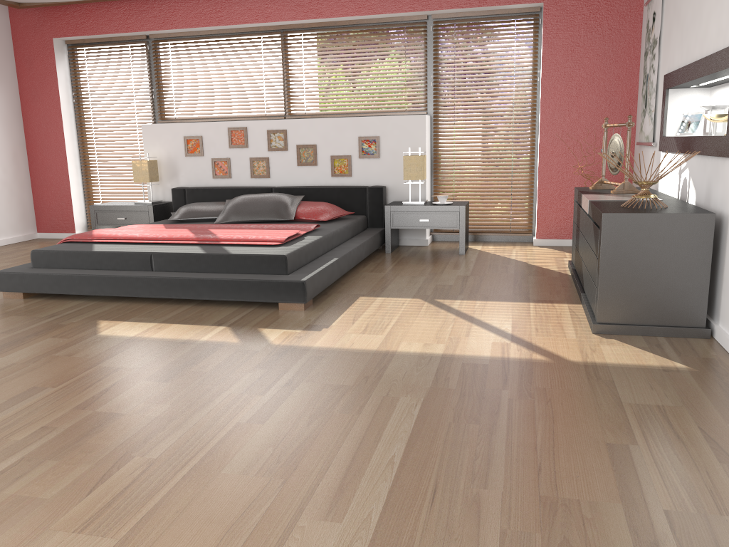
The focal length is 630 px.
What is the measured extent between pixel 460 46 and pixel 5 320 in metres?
4.39

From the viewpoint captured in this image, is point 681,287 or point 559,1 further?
point 559,1

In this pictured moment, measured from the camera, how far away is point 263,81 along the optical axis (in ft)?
20.7

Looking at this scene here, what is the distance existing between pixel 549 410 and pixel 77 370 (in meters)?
2.03

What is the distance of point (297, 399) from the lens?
8.02 feet

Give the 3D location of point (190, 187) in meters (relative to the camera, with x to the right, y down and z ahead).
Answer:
(-1.72, -0.85, 6.24)

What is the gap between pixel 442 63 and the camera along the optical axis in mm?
5913

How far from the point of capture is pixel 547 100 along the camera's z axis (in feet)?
18.2

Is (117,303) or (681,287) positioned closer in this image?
(681,287)

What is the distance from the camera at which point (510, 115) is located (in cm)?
586

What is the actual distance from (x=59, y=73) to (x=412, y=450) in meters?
6.32

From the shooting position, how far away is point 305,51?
6.20m

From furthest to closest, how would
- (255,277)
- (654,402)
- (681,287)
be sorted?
1. (255,277)
2. (681,287)
3. (654,402)

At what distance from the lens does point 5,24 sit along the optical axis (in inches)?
259

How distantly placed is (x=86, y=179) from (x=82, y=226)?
0.52 metres

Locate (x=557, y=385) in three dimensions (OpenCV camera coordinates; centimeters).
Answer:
(77, 45, 252)

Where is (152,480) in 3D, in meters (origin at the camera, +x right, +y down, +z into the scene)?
(-0.63, 0.62, 1.88)

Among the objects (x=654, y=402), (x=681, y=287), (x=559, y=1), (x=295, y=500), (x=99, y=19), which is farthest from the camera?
(x=99, y=19)

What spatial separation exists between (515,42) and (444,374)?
4.04 metres

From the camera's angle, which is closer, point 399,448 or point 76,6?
point 399,448

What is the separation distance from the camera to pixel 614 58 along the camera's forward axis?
17.6 feet

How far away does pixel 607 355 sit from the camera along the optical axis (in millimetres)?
2863

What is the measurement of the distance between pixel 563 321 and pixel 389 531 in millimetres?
2096
